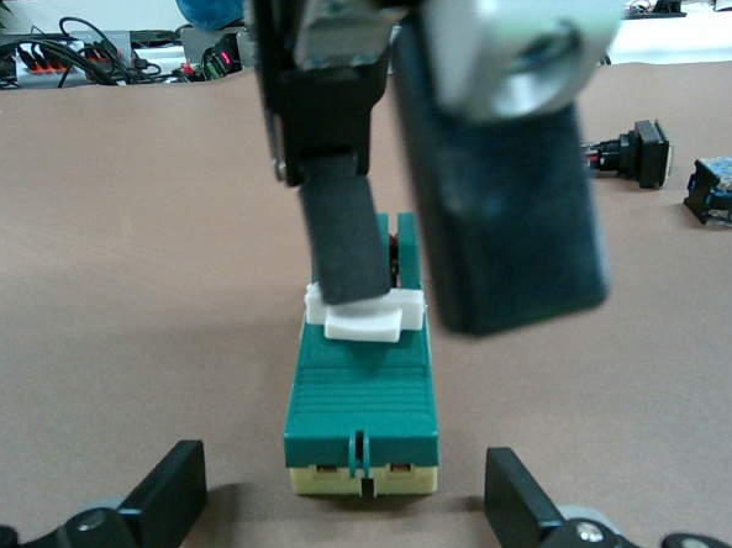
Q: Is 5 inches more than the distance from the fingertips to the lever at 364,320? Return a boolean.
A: true
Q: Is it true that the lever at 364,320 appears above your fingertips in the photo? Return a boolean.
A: true
